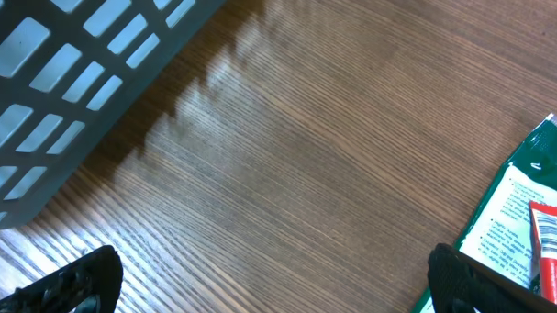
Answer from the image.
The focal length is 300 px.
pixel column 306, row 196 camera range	0.23 m
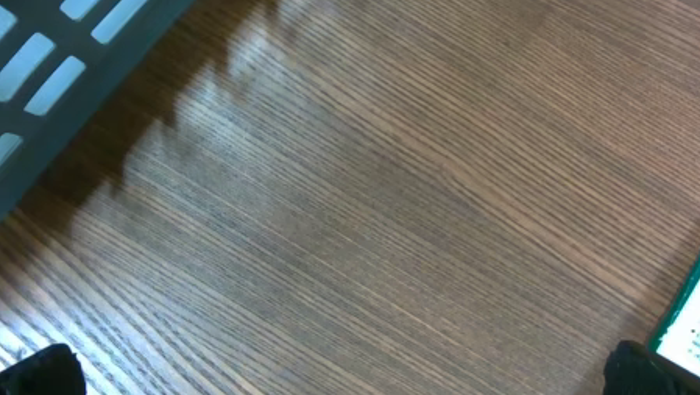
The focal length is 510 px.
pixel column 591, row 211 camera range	0.23 m
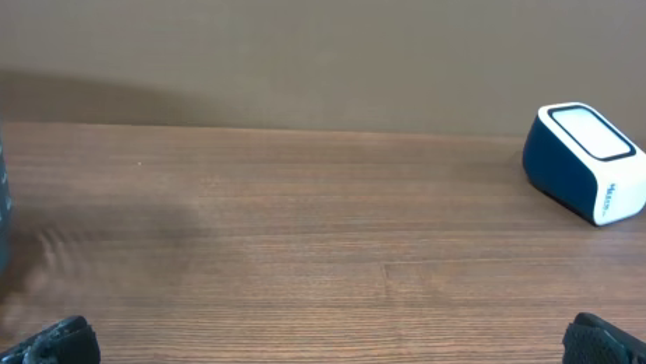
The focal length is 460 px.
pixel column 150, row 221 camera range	0.42 m
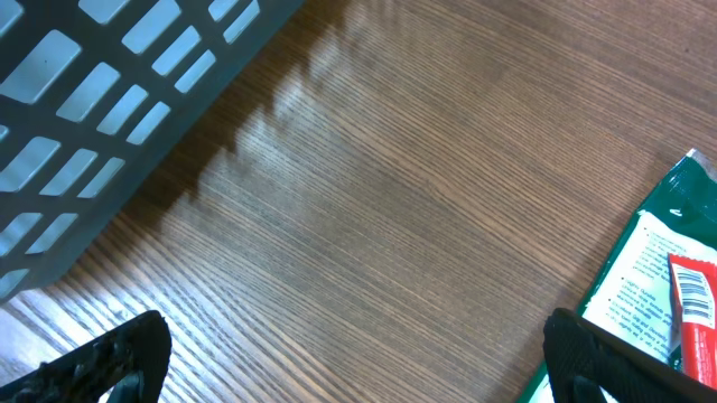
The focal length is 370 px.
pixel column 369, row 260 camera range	0.23 m
